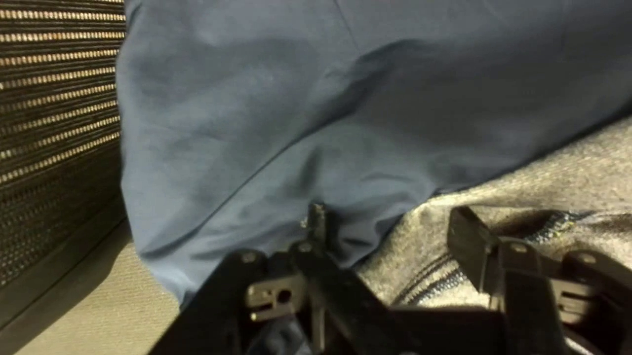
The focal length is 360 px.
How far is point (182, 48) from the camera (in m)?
0.156
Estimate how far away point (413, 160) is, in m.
0.143
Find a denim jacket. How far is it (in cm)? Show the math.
Position in the image: (237, 108)
Endpoints: (122, 153), (538, 153)
Size in pixels = 538 - 122 = 416 px
True size ≈ 17.1 cm
Distance = focal length · true size / size in pixels = 360 · 17.1 / 416 = 14.8 cm
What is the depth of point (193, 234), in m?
0.160
